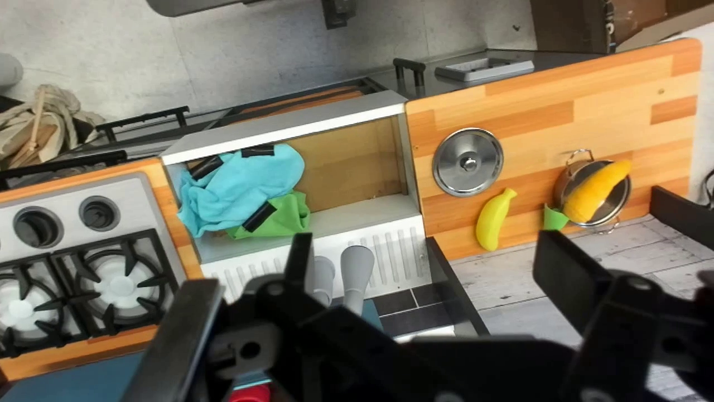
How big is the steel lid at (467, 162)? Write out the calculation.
True size ≈ 10.0 cm
Edge pixels: (439, 186), (496, 138)
Apparent size = √((496 - 439)² + (186 - 138)²) = 75 px
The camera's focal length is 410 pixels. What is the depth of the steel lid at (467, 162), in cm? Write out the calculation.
Distance from the camera = focal length × true size / apparent size = 410 × 10.0 / 75 = 54.7 cm
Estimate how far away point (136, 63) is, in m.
1.046
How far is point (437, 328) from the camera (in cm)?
55.4
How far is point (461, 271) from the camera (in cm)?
61.2
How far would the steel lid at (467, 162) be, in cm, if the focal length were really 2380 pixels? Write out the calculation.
Distance from the camera = focal length × true size / apparent size = 2380 × 10.0 / 75 = 317.3 cm
